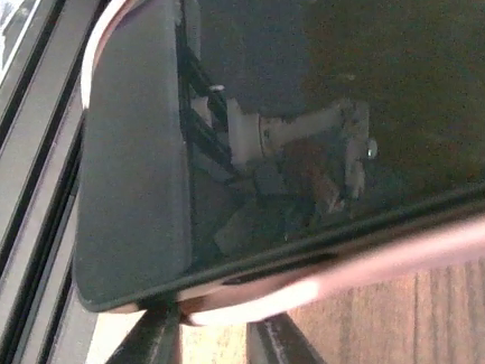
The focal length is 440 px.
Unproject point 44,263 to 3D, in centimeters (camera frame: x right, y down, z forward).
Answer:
(-11.3, 4.7, 24.2)

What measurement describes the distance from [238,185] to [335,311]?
0.677 feet

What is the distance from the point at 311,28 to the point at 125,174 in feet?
0.156

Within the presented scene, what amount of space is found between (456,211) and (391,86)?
0.063ft

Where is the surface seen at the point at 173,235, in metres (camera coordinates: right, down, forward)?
(-0.013, 0.010, 0.079)

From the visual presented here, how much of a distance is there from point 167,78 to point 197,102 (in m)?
0.012

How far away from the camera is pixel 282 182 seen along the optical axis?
0.068m

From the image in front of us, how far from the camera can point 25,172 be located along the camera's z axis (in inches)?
10.06

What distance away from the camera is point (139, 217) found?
0.086m

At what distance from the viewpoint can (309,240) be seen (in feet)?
0.205

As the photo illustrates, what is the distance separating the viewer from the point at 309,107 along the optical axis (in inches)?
2.70

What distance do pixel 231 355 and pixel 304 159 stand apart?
19.9cm

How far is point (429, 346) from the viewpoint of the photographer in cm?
26.0

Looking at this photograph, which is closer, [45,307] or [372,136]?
[372,136]

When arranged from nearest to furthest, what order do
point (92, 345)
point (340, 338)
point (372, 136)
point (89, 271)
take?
point (372, 136) < point (89, 271) < point (92, 345) < point (340, 338)

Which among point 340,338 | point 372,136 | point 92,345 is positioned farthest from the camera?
point 340,338

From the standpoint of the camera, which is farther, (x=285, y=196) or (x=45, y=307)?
(x=45, y=307)

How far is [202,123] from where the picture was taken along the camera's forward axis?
8.1 centimetres

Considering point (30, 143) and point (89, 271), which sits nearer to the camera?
point (89, 271)

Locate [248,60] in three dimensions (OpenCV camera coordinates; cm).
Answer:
(0.1, -2.2, 7.8)

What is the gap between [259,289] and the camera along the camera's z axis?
0.251 ft

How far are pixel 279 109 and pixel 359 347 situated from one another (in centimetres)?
21.7

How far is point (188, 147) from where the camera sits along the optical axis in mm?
82
